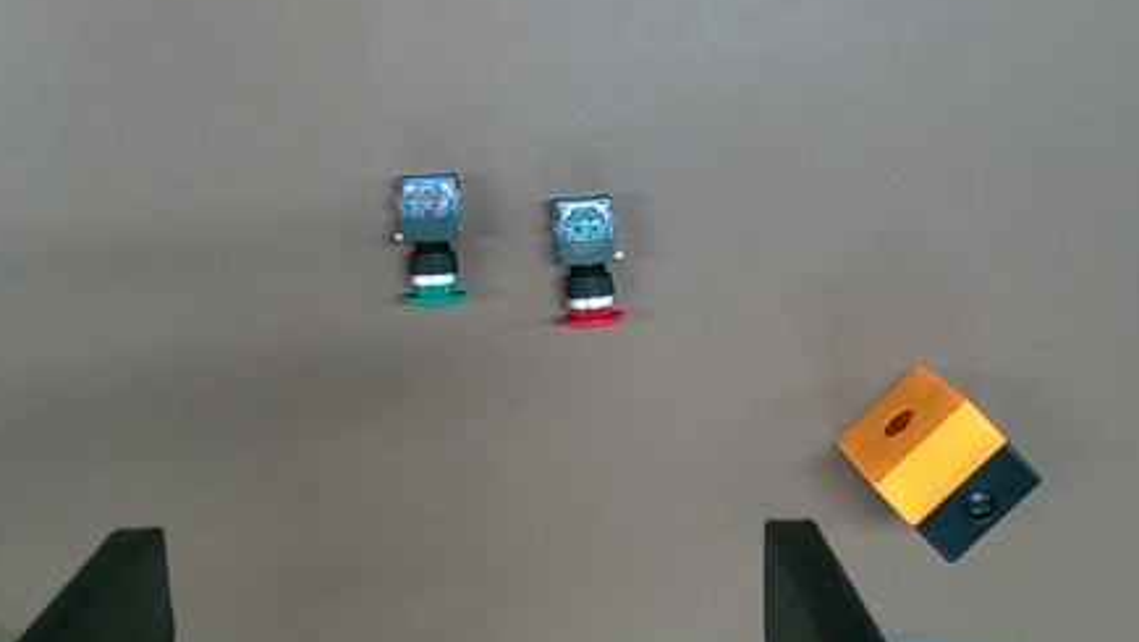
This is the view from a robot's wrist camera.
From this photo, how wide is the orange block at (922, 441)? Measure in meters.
0.072m
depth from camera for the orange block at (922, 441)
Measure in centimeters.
56.3cm
